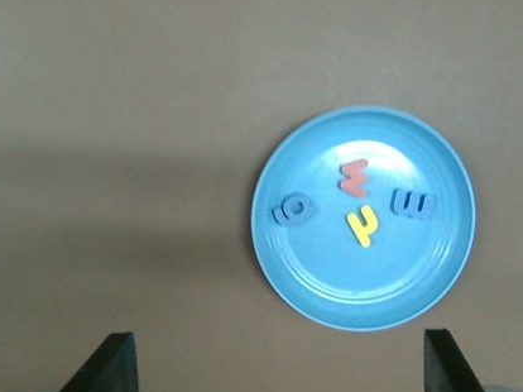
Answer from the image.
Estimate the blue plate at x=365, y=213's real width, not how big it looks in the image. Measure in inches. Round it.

8

